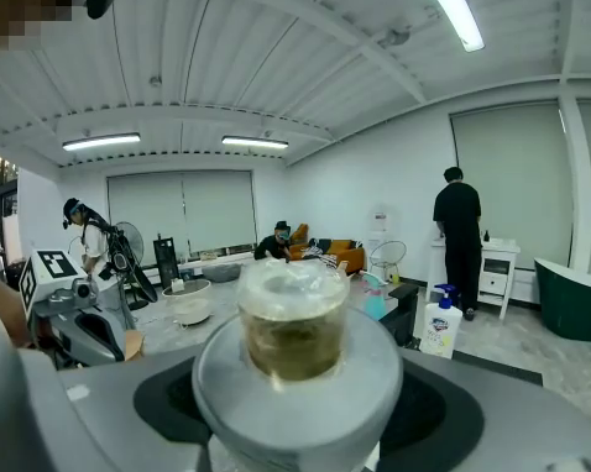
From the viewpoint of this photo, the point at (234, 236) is 4.8 m away.
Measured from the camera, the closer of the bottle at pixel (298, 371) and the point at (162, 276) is the bottle at pixel (298, 371).
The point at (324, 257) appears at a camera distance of 3.6 m.
